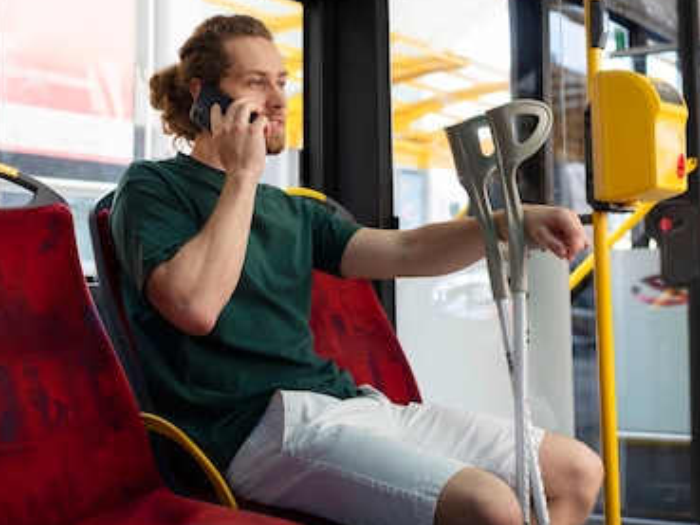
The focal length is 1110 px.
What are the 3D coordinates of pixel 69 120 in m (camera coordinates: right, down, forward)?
(-0.87, -0.44, 3.40)

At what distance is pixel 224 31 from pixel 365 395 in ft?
2.75

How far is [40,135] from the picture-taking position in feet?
10.7

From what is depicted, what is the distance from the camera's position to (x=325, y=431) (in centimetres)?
202

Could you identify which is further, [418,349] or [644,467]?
[644,467]

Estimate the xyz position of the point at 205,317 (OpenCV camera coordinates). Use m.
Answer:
(-0.25, 0.10, 1.93)

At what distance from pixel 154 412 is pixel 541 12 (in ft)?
6.83

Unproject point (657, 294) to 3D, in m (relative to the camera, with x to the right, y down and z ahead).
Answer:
(1.20, 0.12, 4.38)

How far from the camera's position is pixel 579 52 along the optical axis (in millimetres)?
4268

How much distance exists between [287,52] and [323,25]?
152 millimetres

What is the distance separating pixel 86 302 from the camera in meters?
2.18

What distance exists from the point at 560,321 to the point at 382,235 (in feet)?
3.74

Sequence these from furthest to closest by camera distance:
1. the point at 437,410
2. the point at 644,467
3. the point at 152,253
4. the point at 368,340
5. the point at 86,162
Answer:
the point at 644,467 → the point at 86,162 → the point at 368,340 → the point at 437,410 → the point at 152,253

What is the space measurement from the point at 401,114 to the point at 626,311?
52.6 inches

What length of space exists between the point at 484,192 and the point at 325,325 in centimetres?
80

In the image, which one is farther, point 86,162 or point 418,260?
point 86,162

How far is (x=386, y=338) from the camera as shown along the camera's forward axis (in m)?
2.86

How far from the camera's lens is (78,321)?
2169 mm

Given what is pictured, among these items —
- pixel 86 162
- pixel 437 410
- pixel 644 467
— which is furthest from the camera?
pixel 644 467

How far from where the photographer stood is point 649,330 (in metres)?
4.42

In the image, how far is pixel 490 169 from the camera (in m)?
2.04

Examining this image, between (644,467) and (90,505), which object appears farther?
(644,467)

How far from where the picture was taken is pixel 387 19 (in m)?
3.74
